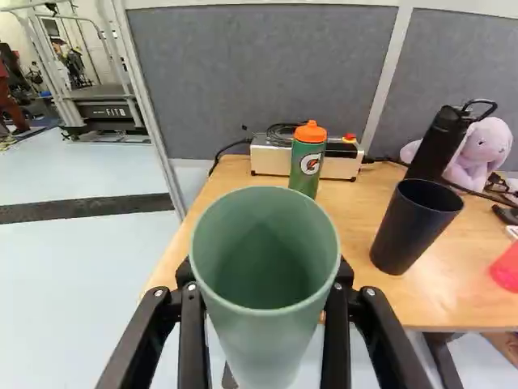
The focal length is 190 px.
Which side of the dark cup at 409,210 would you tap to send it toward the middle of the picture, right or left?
right
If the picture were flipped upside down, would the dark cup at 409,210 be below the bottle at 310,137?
no
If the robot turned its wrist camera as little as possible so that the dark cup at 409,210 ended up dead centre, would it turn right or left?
right
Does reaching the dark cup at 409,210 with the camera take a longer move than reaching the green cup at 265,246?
yes
